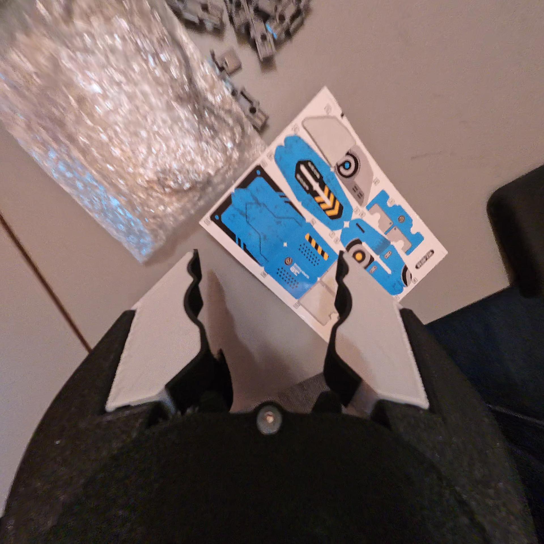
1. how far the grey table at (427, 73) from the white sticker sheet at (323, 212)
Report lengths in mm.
It's about 130 mm.
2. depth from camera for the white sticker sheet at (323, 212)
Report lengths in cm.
18.4 cm from the camera.
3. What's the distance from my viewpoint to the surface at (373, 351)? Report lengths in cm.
I'd estimate 7.2 cm.
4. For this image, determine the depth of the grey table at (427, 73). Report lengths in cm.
About 17.5 cm.
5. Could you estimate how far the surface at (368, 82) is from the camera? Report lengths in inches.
Its depth is about 6.8 in.
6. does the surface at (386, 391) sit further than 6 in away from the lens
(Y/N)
N
